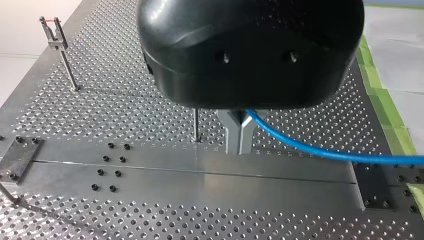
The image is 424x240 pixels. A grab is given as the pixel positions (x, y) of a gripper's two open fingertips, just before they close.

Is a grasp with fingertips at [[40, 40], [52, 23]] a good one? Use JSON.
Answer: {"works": true}

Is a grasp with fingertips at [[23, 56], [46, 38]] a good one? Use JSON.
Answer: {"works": false, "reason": "misses"}

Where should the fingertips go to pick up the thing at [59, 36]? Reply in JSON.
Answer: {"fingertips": [[33, 35], [73, 29]]}

